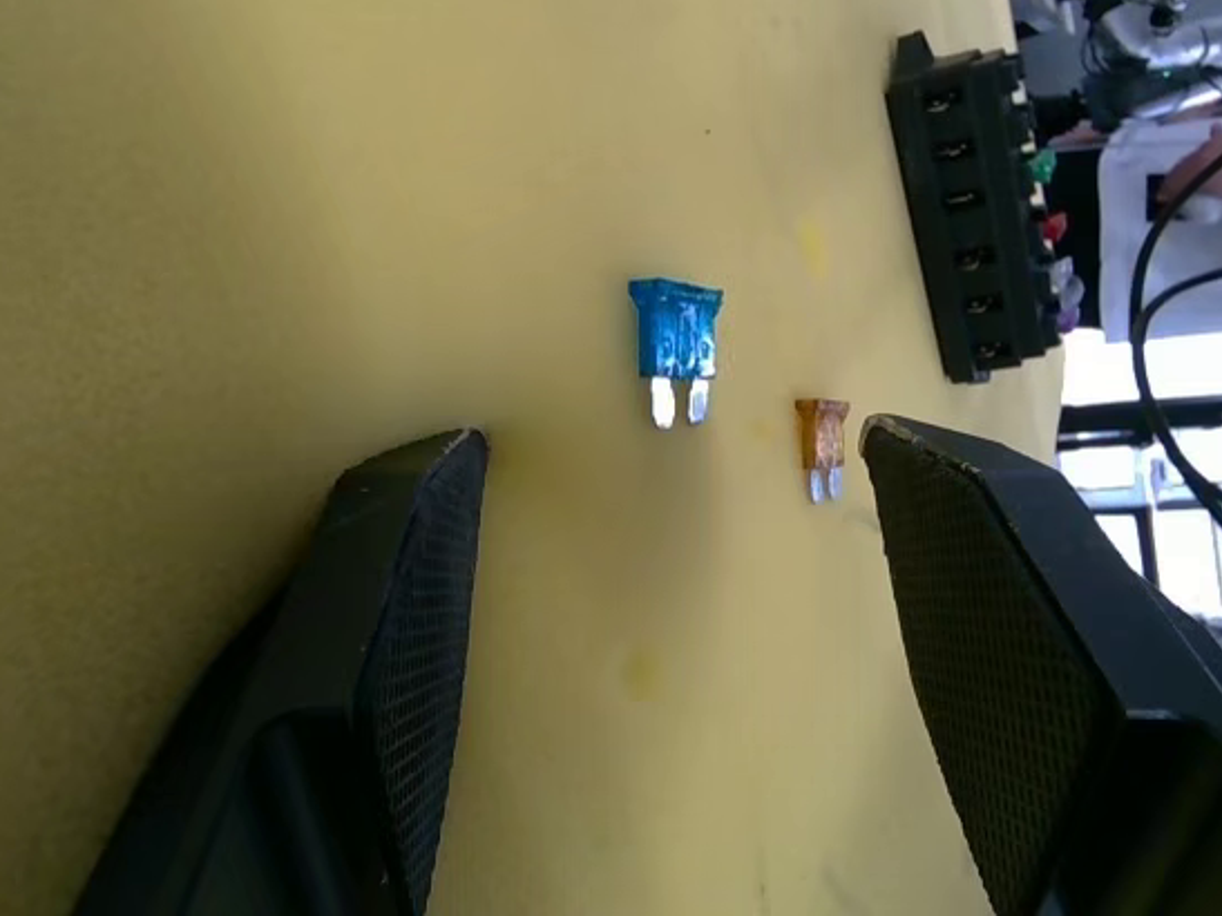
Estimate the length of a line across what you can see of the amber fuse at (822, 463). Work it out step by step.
Actual size ≈ 1.9 cm
Opposite edges: (822, 398), (822, 503)
Size in the image = 503 − 398 = 105 px
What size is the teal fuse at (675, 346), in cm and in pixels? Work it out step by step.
Actual size ≈ 1.9 cm
Opposite edges: (675, 280), (675, 418)
Size in the image = 418 − 280 = 138 px
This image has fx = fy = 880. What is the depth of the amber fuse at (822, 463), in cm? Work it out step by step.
Depth = focal length × actual size ÷ size in the image = 880 × 1.9 ÷ 105 = 15.9 cm
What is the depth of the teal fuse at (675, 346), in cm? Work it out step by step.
Depth = focal length × actual size ÷ size in the image = 880 × 1.9 ÷ 138 = 12.1 cm
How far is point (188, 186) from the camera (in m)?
0.072
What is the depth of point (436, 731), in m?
0.070
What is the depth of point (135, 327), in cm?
6.7
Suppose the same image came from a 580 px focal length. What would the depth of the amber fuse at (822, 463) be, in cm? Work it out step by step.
Depth = focal length × actual size ÷ size in the image = 580 × 1.9 ÷ 105 = 10.5 cm
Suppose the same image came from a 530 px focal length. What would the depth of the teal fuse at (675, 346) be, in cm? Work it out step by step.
Depth = focal length × actual size ÷ size in the image = 530 × 1.9 ÷ 138 = 7.3 cm
